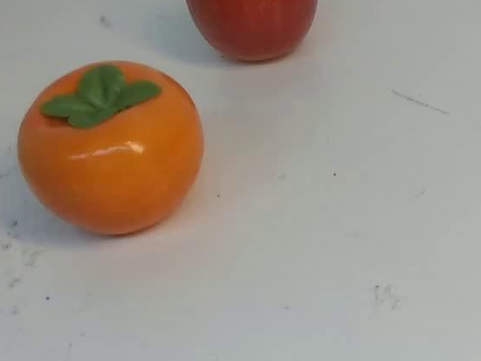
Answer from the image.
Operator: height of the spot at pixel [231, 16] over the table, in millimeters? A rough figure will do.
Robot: about 38 mm
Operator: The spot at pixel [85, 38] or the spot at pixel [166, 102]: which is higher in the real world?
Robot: the spot at pixel [166, 102]
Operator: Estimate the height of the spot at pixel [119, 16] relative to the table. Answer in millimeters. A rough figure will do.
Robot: about 0 mm
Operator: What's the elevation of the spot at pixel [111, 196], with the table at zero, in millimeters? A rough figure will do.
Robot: about 33 mm
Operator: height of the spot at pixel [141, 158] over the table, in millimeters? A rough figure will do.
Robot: about 45 mm
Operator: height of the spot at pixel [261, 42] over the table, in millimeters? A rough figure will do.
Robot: about 19 mm
